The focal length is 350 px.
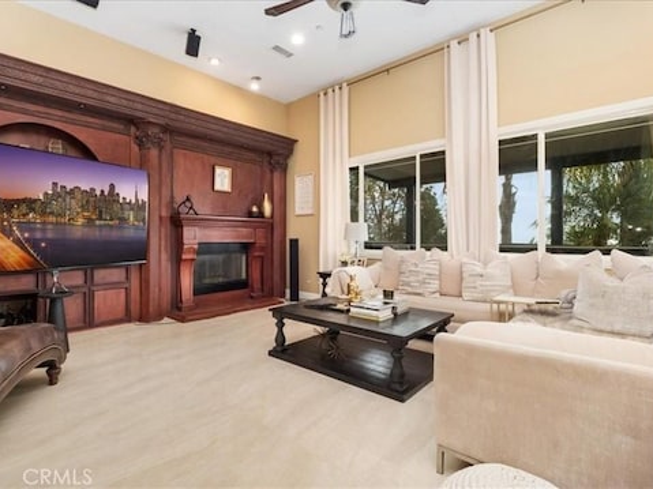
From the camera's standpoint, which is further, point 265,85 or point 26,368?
point 265,85

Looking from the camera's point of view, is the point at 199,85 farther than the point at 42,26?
Yes

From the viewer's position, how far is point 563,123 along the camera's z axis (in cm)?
392

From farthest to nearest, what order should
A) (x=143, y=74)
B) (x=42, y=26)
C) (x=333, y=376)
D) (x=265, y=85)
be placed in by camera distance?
1. (x=265, y=85)
2. (x=143, y=74)
3. (x=42, y=26)
4. (x=333, y=376)

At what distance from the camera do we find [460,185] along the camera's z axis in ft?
14.4

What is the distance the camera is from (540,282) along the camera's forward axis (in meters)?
3.52

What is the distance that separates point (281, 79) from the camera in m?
5.31

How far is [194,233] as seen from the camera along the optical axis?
4.57 metres

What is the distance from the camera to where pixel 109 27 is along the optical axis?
380 cm

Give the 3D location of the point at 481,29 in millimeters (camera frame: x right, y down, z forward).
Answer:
(1764, -2488, 4213)

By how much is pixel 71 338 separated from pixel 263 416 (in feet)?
8.64

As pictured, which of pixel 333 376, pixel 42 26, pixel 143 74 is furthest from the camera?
pixel 143 74

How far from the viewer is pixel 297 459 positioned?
1685mm

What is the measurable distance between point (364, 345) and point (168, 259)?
9.22 feet

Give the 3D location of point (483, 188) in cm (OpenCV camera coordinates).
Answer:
(178, -65, 421)

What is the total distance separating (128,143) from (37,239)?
1628 mm

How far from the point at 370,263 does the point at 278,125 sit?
9.56 ft

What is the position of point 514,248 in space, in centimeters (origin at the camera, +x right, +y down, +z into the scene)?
(213, 5, 424)

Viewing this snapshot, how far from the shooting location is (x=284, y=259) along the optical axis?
602cm

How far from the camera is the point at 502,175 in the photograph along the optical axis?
4.31m

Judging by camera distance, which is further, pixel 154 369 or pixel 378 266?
pixel 378 266

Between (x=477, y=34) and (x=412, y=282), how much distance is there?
118 inches

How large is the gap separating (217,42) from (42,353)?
3899 millimetres
